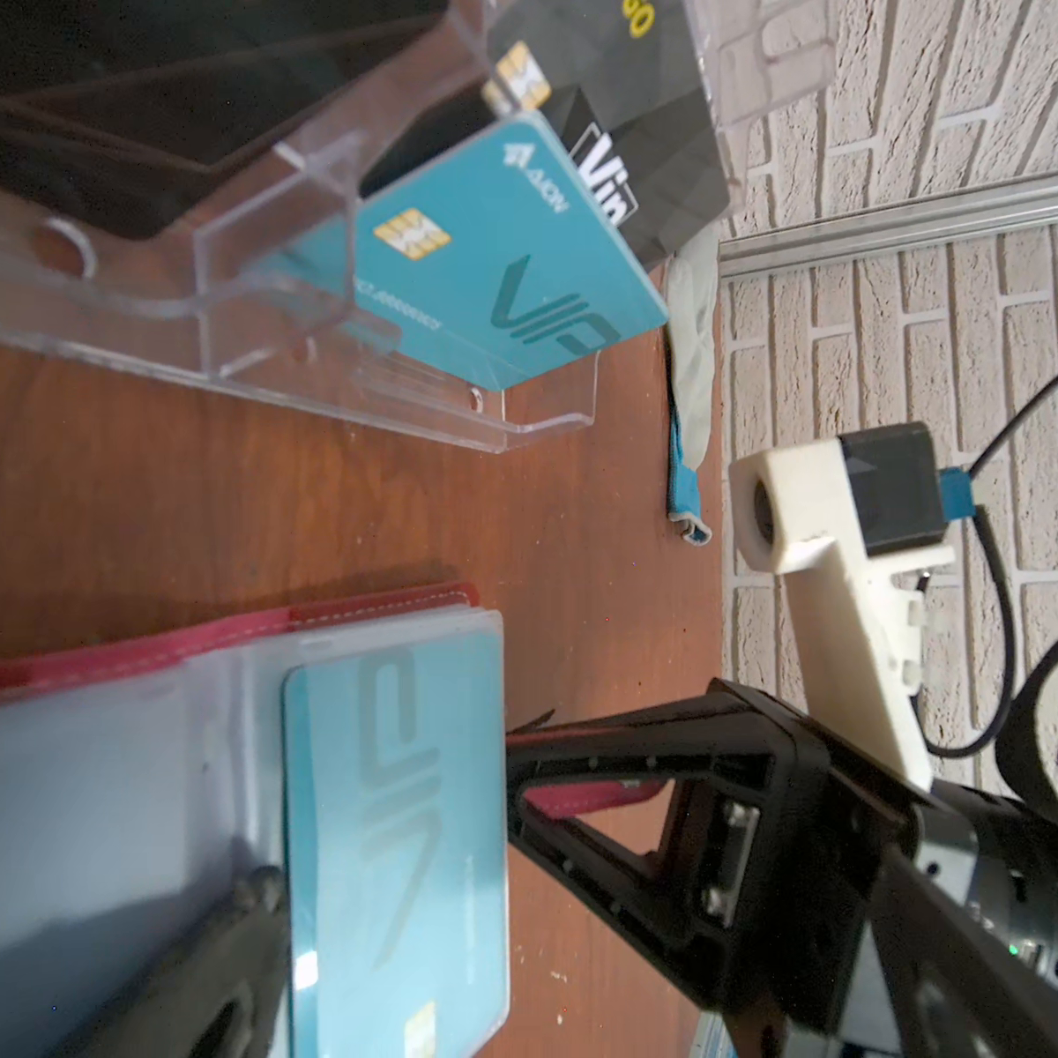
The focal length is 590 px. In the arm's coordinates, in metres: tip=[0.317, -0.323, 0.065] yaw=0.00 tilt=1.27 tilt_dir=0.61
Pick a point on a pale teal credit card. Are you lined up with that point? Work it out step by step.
Pale teal credit card: pixel (394, 825)
Where the gripper would land, going straight down: (365, 859)
Error right in the picture ≈ 0.007 m
Error up in the picture ≈ 0.003 m
Picture right, in the arm's axes = (cos(yaw), sin(yaw)) = (cos(0.00), sin(0.00)) = (1.000, 0.000)
Picture up, in the arm's axes = (-sin(yaw), cos(yaw)) = (0.000, 1.000)
Move = error right · picture right + error up · picture up = 0.007 · (1.000, 0.000) + 0.003 · (0.000, 1.000) = (0.007, 0.003) m
Goal = tip + move = (0.317, -0.323) + (0.007, 0.003) = (0.324, -0.320) m
Length of the move = √(0.007² + 0.003²) = 0.008 m
Lined up (within 0.02 m)? 0.008 < 0.02, so yes
